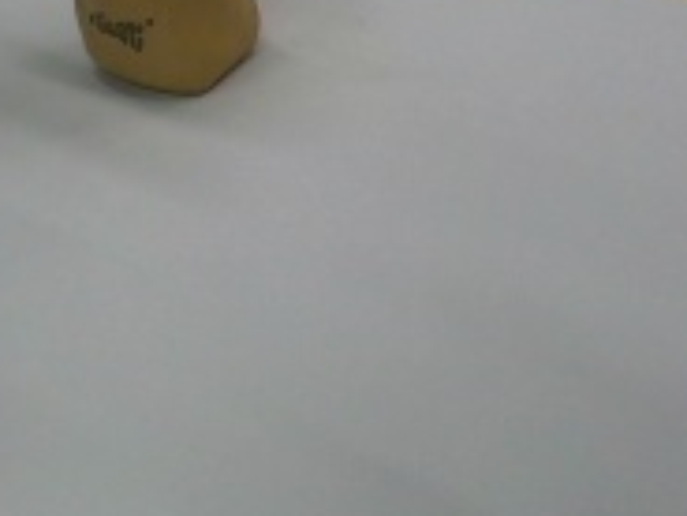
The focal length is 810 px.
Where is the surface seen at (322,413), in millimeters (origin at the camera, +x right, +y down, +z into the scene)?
(-7, 45, 241)

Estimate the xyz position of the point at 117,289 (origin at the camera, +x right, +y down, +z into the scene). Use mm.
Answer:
(-79, 11, 279)

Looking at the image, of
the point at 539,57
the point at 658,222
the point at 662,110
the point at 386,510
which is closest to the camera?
the point at 386,510

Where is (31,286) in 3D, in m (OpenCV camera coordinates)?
(-0.111, 0.010, 0.280)

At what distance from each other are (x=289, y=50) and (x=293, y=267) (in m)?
0.14

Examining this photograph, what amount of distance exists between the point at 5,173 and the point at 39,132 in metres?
0.03

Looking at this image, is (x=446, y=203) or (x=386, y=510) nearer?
(x=386, y=510)

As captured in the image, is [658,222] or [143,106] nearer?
[658,222]

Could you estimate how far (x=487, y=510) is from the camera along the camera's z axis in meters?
0.22

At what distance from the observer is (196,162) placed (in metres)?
0.33

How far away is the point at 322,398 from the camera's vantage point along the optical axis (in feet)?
0.81

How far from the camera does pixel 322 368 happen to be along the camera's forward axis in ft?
0.83

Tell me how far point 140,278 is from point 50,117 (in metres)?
0.12

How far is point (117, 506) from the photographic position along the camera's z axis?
22.1 cm

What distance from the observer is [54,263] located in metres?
0.29

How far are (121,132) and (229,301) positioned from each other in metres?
0.11

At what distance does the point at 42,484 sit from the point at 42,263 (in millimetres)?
91

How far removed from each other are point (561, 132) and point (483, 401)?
0.450 feet

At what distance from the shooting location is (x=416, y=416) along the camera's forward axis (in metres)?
0.24

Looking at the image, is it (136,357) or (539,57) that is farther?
(539,57)

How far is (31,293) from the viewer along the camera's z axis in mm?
278

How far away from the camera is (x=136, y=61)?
0.35 metres

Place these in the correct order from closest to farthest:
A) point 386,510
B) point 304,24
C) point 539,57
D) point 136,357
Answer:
point 386,510, point 136,357, point 539,57, point 304,24
